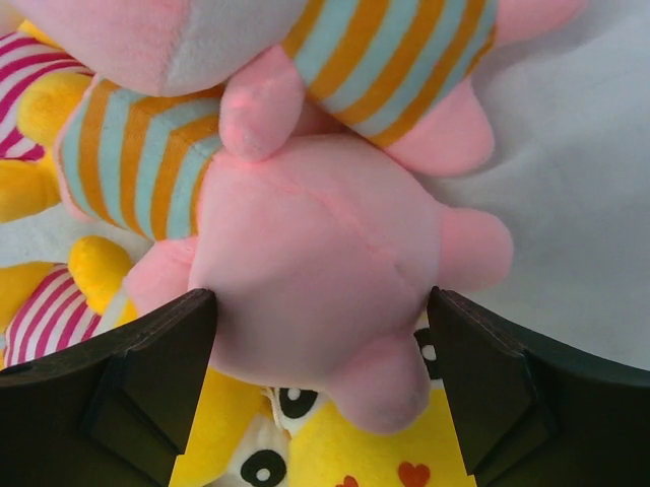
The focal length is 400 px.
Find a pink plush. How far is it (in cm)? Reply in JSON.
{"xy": [323, 249], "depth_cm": 12.9}
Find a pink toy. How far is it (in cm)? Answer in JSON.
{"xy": [387, 65], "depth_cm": 12.3}
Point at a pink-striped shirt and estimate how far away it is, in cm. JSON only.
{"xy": [27, 60], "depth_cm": 19.6}
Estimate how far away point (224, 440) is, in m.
0.19
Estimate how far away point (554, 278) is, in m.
0.18
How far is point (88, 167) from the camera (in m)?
0.16
